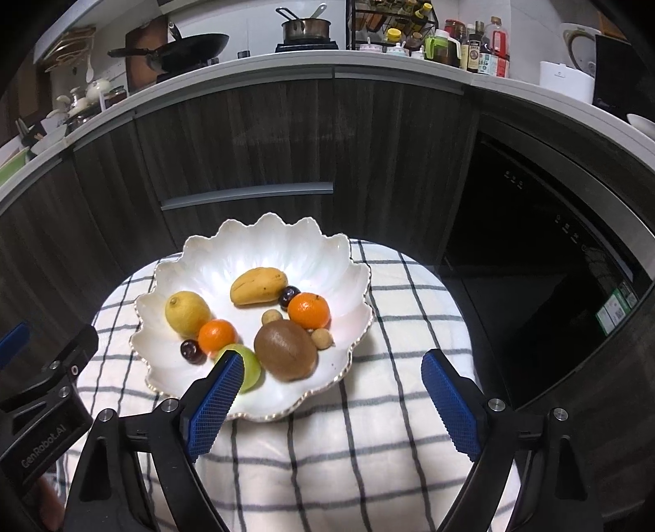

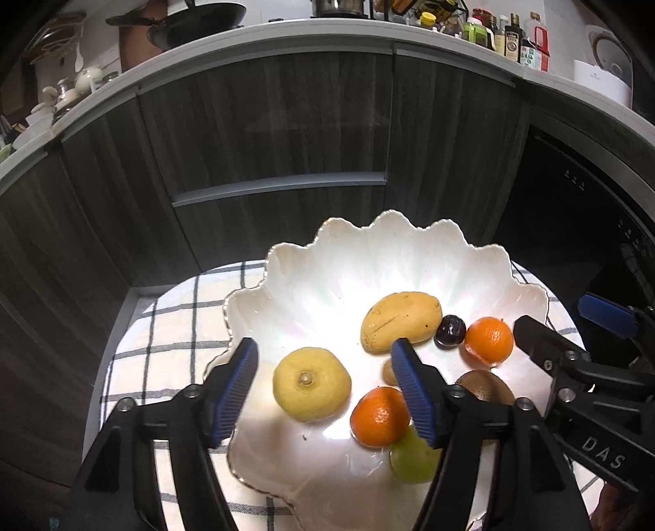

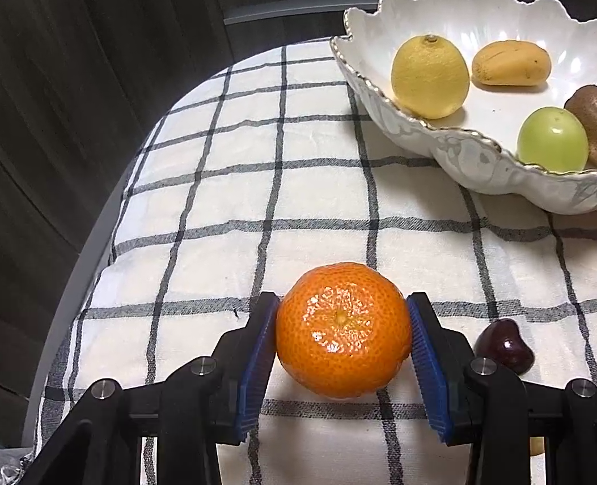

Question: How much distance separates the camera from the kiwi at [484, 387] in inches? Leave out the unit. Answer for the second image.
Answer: 5.4

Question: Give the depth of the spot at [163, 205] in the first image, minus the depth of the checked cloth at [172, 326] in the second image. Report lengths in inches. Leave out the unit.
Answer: 19.0

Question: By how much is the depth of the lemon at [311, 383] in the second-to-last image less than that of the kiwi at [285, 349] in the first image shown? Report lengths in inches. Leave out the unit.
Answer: 3.5

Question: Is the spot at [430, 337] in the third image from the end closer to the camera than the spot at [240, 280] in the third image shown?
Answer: no

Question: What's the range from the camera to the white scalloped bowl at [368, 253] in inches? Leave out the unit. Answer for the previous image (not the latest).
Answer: 10.0

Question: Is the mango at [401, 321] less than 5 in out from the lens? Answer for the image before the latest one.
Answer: no

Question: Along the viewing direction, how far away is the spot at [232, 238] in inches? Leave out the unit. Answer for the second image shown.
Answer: 28.0

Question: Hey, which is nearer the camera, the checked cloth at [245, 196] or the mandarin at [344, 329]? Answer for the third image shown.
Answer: mandarin

